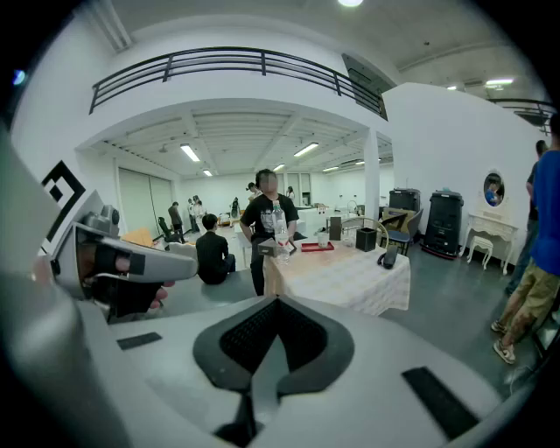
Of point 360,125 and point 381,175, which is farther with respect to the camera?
point 381,175

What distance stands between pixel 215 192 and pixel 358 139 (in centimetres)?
516.6

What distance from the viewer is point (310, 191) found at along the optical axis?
5.34 metres

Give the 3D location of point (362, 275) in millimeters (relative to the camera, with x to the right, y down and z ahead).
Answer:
(340, 200, 477)

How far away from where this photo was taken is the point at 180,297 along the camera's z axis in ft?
4.49

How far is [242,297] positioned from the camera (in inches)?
55.27

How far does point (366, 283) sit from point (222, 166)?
5578 millimetres

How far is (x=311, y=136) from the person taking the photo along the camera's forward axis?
3.13 meters

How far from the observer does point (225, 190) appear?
16.334 feet

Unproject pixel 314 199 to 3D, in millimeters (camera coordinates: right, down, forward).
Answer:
(1432, -1139, 5388)

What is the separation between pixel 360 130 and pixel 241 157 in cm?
369.7

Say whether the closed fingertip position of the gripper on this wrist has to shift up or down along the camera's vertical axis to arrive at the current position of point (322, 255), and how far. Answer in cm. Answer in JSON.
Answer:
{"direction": "down", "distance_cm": 10.6}

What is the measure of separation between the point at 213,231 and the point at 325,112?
2.52 metres

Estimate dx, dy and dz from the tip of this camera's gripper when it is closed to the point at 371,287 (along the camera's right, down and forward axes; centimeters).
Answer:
(33.7, 16.7, 29.3)

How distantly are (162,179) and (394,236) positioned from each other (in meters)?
6.72

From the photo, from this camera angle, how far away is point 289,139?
322.4 cm

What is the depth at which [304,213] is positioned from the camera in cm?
470.9

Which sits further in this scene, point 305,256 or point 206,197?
point 206,197

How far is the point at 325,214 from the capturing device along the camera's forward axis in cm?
488.4

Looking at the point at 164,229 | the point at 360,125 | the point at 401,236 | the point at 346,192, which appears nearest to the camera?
the point at 401,236

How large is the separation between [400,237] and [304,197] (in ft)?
14.02

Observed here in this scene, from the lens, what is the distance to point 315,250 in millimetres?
760

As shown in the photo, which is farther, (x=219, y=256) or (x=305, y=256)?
(x=219, y=256)

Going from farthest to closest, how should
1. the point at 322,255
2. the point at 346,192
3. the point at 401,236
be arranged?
the point at 346,192 → the point at 401,236 → the point at 322,255

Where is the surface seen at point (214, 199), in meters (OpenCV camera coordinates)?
(-2.633, -1.085, 4.909)

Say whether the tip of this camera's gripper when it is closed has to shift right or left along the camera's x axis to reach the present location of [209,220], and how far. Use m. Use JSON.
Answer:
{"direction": "left", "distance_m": 0.855}

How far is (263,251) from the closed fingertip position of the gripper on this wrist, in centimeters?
66.3
